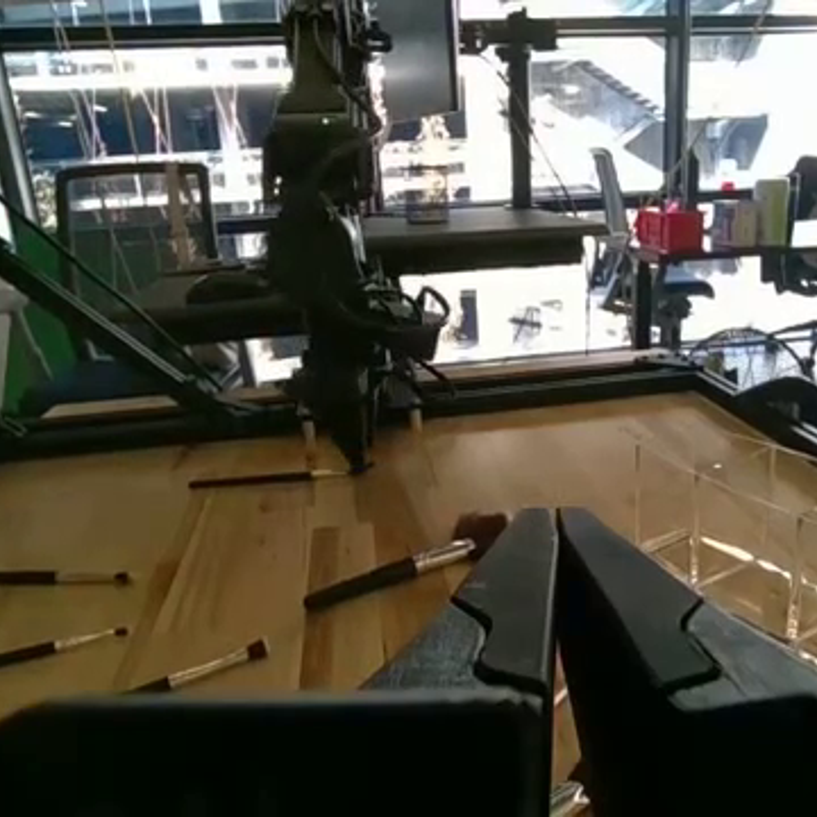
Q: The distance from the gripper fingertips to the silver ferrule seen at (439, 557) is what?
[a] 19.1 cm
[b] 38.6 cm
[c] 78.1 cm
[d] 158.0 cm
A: b
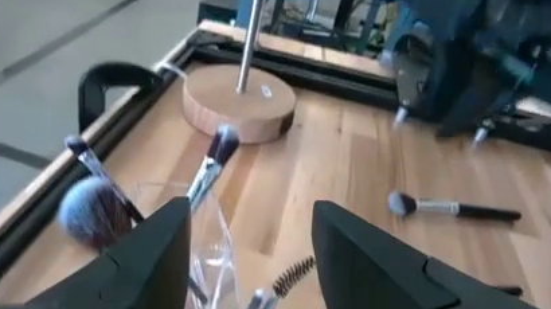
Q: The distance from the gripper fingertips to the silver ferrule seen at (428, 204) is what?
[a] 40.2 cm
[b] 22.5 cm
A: a
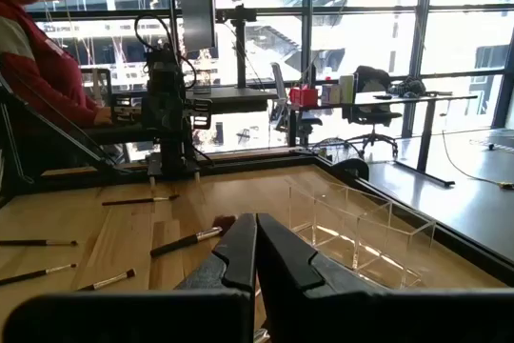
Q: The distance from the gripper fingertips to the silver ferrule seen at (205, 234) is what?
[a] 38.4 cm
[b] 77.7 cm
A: a
